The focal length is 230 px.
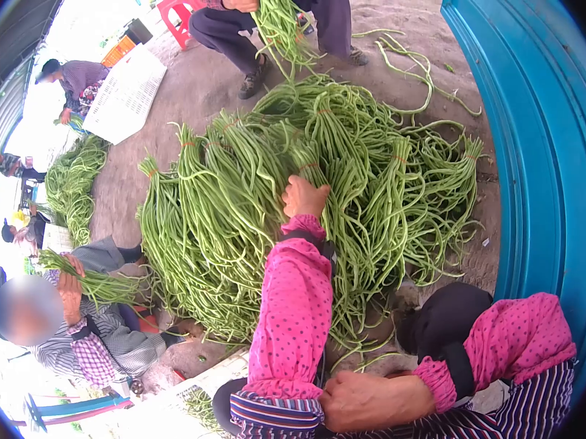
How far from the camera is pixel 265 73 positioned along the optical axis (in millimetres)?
850

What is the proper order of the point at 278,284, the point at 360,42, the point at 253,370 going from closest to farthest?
the point at 253,370 → the point at 278,284 → the point at 360,42

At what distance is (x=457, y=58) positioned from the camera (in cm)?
62.5

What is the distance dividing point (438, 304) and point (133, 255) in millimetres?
1040

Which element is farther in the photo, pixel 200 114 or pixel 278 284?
pixel 200 114

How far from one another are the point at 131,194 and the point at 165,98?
2.017 feet

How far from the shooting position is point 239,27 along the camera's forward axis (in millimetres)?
594

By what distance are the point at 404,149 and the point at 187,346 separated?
1052 millimetres

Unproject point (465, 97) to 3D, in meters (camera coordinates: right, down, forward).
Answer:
(0.686, -0.473, 0.591)

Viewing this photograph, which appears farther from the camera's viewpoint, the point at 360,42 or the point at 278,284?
the point at 360,42

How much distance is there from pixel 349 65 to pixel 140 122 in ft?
3.919

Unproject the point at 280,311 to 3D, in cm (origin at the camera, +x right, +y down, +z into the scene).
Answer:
(-1.5, 11.0, 25.2)

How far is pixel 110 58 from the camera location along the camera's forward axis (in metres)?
1.322

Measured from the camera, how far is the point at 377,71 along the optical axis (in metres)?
0.723

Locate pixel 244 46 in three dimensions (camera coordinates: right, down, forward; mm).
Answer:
(-185, -681, 680)

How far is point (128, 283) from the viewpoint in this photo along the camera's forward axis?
615 mm

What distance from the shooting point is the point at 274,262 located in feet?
1.064

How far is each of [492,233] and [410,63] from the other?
2.447 feet

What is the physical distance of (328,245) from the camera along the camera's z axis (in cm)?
37.0

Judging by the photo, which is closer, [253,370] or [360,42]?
[253,370]

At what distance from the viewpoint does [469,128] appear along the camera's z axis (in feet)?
1.898

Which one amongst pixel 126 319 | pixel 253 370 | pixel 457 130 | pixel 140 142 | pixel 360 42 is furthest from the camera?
pixel 140 142

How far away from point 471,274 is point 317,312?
1.949 ft
